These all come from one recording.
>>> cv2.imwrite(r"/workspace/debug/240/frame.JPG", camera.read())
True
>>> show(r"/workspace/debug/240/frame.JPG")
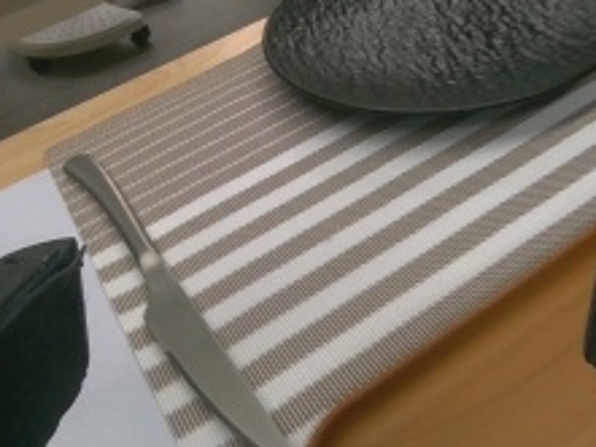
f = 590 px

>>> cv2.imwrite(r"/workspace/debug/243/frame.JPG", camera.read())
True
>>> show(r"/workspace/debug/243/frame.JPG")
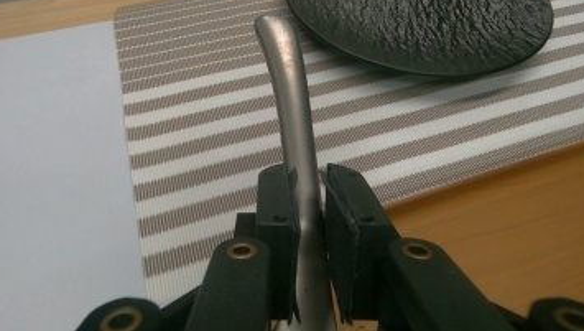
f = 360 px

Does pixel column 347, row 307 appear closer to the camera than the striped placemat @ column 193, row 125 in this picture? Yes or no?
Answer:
Yes.
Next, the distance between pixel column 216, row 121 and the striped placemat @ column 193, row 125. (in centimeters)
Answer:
1.5 centimeters.
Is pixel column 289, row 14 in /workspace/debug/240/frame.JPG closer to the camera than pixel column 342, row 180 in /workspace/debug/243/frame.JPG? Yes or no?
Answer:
No.
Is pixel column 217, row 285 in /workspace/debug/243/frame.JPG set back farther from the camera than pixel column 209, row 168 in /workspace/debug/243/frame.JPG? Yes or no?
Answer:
No.
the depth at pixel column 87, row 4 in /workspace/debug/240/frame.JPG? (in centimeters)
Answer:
130.6 centimeters.
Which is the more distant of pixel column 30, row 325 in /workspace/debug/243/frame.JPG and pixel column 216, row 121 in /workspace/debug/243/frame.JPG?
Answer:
Pixel column 216, row 121 in /workspace/debug/243/frame.JPG.
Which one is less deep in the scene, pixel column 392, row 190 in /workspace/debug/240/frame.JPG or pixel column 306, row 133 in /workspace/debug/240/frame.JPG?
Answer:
Pixel column 392, row 190 in /workspace/debug/240/frame.JPG.
